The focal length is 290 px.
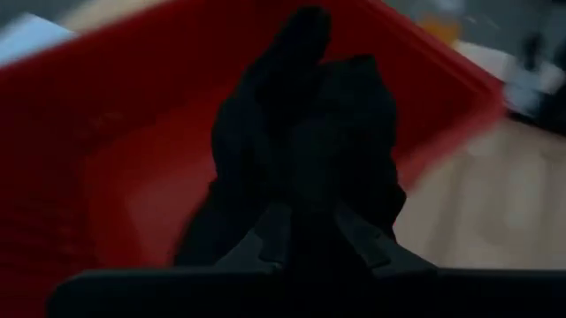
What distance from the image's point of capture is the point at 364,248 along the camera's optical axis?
0.217 feet

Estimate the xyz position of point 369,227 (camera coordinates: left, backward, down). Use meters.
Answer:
(-0.023, -0.078, 0.018)

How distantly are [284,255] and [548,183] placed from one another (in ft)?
2.064

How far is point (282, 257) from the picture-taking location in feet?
0.204

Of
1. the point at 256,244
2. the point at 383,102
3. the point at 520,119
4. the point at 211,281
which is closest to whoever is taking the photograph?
the point at 211,281

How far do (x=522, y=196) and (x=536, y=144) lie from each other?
0.400 feet

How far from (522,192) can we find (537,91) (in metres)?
0.234

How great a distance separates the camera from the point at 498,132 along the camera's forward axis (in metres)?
0.553

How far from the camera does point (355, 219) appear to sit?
0.084 m

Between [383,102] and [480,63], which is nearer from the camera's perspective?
[383,102]

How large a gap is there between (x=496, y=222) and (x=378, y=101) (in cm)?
45.7

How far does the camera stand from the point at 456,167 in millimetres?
524

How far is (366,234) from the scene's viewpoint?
0.074 metres

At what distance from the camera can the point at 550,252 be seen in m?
0.439

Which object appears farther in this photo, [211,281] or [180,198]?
[180,198]

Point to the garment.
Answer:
[304, 132]

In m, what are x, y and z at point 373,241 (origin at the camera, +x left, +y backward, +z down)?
(-0.022, -0.070, 0.020)

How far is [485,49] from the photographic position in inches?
26.01
